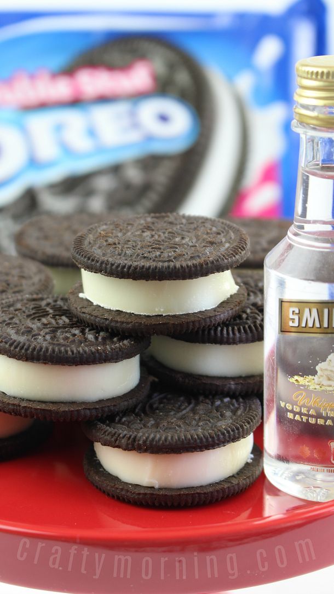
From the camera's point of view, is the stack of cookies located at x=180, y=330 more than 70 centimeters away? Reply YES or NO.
NO
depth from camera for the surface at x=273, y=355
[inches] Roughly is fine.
13
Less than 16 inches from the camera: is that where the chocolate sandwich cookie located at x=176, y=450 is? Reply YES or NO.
YES
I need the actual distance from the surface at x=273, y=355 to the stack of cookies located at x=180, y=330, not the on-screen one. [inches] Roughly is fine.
1
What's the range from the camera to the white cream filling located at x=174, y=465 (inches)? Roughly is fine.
13
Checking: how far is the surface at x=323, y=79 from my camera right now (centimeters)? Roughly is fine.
28
